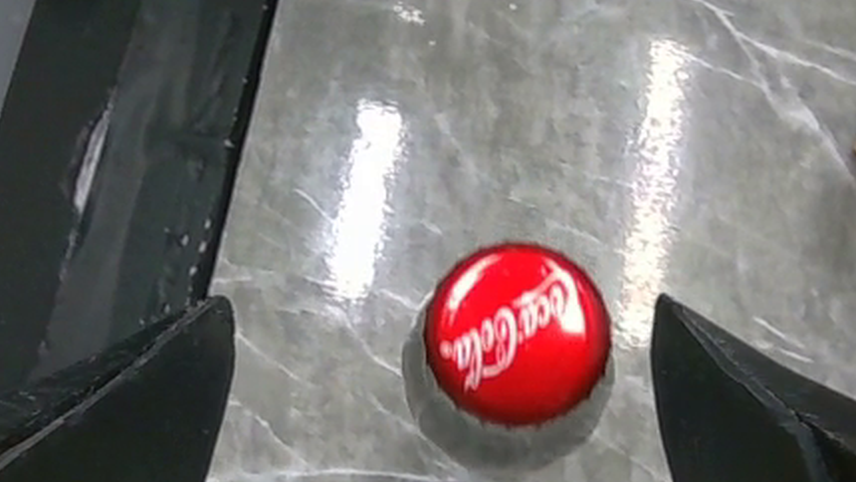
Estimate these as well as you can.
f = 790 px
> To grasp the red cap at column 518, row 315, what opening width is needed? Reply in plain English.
Something like 0.027 m.
